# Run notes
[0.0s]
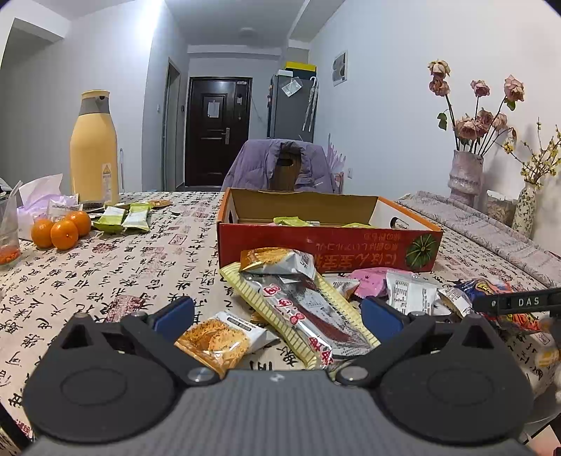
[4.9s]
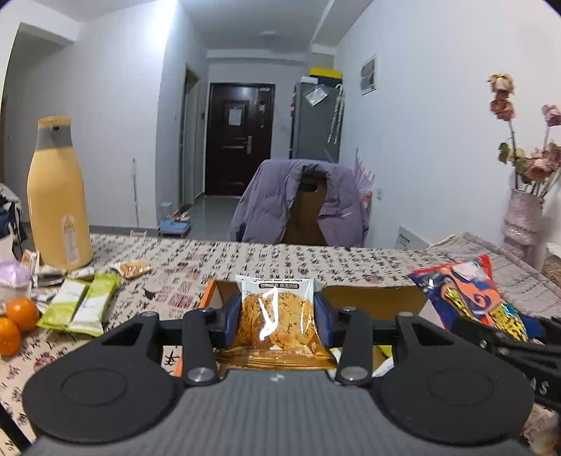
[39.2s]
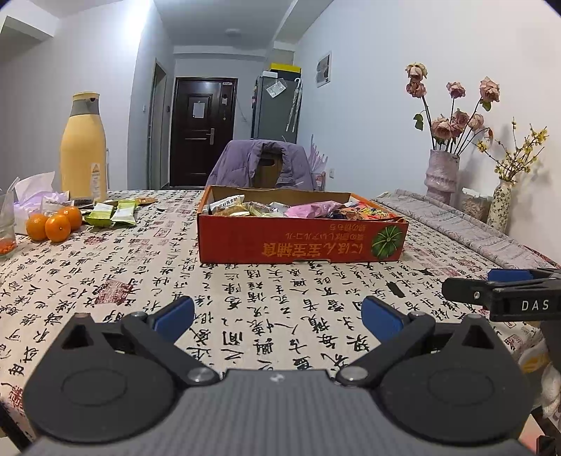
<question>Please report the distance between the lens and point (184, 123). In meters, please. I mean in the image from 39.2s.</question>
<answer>approx. 4.33 m</answer>
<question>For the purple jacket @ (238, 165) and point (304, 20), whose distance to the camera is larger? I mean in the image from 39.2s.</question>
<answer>point (304, 20)</answer>
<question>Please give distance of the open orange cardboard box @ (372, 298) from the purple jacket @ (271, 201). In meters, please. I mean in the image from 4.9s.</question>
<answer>approx. 0.85 m</answer>
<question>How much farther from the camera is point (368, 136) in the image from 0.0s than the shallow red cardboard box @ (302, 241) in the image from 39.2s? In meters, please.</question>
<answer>1.40 m</answer>
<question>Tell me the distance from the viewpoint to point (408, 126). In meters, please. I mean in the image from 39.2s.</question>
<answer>approx. 1.18 m</answer>
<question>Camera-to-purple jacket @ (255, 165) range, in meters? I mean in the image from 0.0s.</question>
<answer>approx. 1.32 m</answer>
